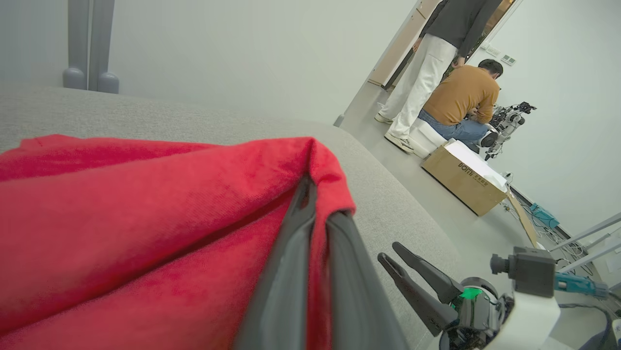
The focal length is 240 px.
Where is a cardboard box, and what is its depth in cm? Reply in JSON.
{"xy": [463, 177], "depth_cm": 180.8}
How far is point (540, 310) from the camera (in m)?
0.171
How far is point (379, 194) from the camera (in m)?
0.496
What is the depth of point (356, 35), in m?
0.931
